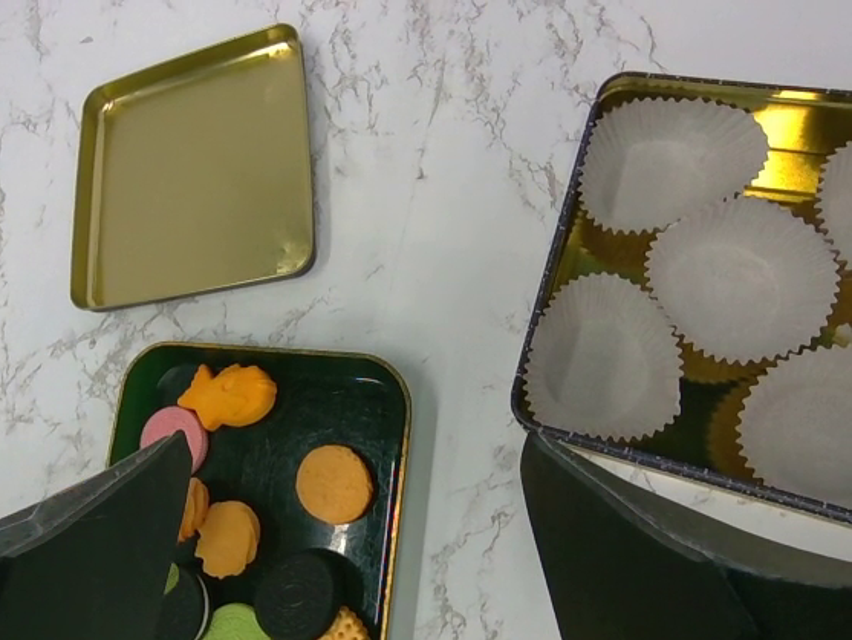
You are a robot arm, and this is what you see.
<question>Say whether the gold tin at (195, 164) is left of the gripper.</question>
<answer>yes</answer>
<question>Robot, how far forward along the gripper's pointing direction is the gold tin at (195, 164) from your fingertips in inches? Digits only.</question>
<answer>11.4</answer>
